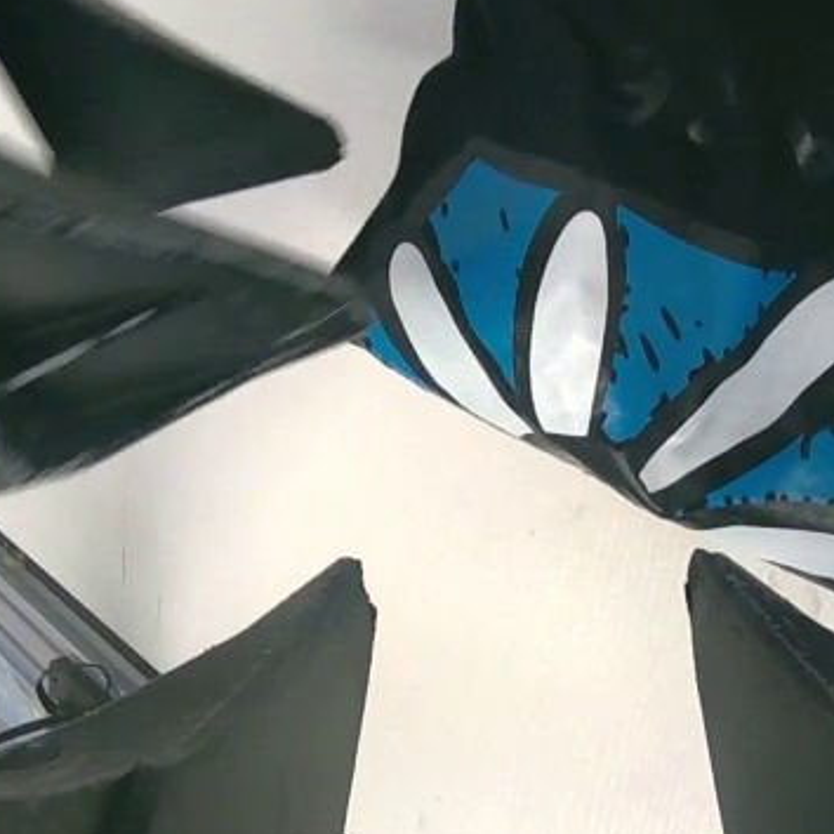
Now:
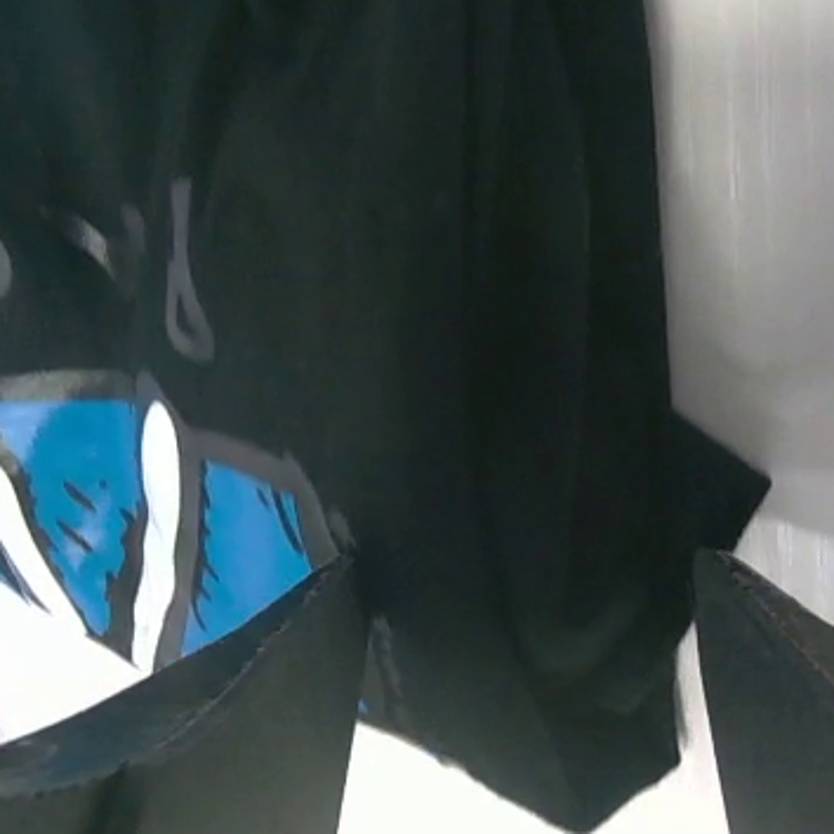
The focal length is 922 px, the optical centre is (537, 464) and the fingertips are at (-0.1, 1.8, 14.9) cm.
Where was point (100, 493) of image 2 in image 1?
[691, 329]
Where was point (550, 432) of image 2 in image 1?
out of view
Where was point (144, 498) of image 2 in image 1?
[753, 347]
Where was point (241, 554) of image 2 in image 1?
out of view
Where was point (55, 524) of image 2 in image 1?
[637, 333]
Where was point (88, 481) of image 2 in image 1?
[685, 315]
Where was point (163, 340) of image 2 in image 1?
out of view
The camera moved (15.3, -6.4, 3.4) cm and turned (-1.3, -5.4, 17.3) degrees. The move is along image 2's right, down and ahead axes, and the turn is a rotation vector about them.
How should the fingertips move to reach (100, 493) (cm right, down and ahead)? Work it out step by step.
Same point in image 1: (691, 329)
Lens distortion: small
With the camera's turn undone = (691, 329) rotated by (1.3, 5.4, -17.3) degrees = (730, 251)
Parallax in x = 730 − 100 = 630 px
Pixels from centre = 730 − 537 = 193 px
Depth = (focal length × move right − pixels from centre × move ahead) / parallax = (922 × 15.3 − 193 × 3.4) / 630 = (14106.6 − 656.2) / 630 = 13450.4 / 630 = 21.3 cm
Right of the camera = (x − centre x) × depth / focal length = (100 − 537) × 21.3 / 922 = -10.1 cm
Down from the camera = (y − centre y) × depth / focal length = (493 − 464) × 21.3 / 922 = 0.7 cm
From the fingertips = (right, down, depth) − fingertips = (-10.1, 0.7, 21.3) − (-0.1, 1.8, 14.9) = (-10.0, -1.1, 6.4) cm
Between the fingers? no
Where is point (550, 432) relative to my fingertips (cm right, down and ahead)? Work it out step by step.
Same point in image 1: out of view, so can't triangulate
Depth by eye ≈ 13.1 cm
Right of the camera = (x − centre x) × depth / focal length = (550 − 537) × 13.1 / 922 = 0.2 cm
Down from the camera = (y − centre y) × depth / focal length = (432 − 464) × 13.1 / 922 = -0.5 cm
From the fingertips = (right, down, depth) − fingertips = (0.2, -0.5, 13.1) − (-0.1, 1.8, 14.9) = (0.3, -2.3, -1.8) cm
Between the fingers? no
